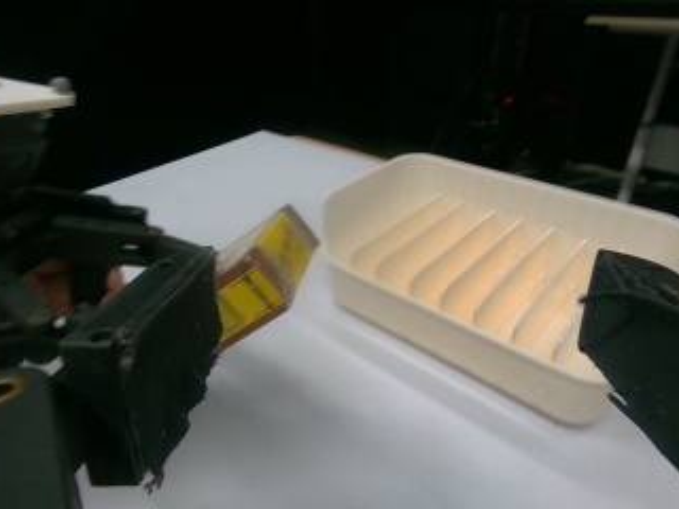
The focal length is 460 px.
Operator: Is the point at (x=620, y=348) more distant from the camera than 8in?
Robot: no
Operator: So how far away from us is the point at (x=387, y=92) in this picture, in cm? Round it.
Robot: ~156cm
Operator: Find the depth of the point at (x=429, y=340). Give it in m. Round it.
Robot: ~0.32m
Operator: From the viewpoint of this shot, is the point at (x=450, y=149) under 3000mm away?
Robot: yes
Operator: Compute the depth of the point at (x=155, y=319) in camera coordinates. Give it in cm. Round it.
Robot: ~7cm
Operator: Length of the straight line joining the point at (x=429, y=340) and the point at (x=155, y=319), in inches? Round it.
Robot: ~11in
